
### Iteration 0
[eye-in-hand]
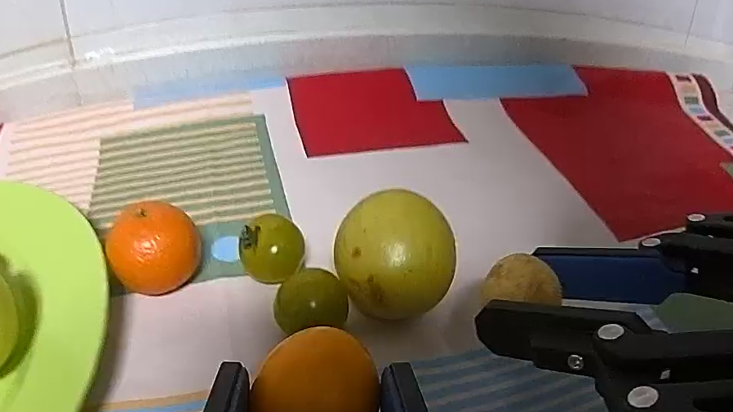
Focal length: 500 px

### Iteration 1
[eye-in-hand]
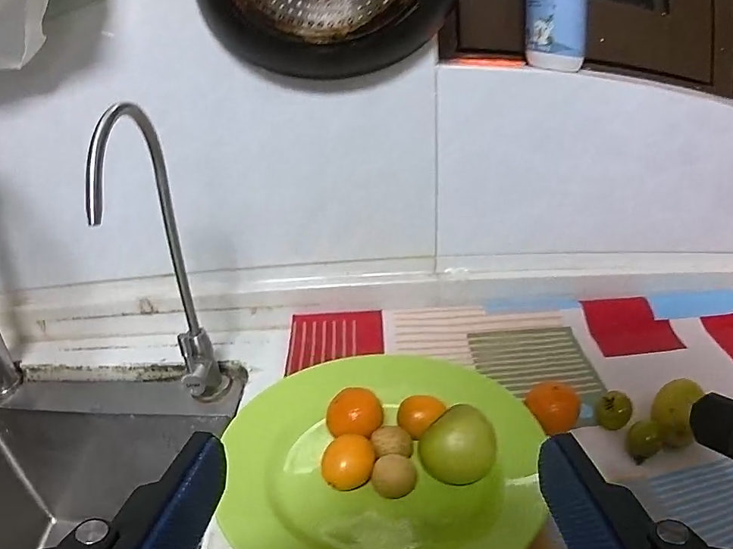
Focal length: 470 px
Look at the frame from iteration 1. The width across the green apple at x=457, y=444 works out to 4.9 cm.
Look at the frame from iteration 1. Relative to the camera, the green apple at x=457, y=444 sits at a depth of 26.5 cm.
